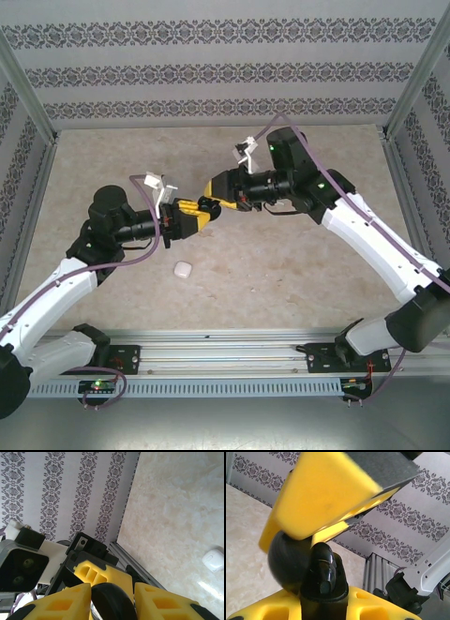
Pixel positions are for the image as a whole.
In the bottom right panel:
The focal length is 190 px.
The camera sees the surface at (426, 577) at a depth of 43 centimetres.
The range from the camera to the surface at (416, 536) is 75 centimetres.
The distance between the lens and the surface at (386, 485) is 7 centimetres.
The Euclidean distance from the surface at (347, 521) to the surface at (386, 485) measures 7 centimetres.
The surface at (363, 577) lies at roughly 65 centimetres from the camera.
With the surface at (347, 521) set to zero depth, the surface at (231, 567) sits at 29 centimetres.
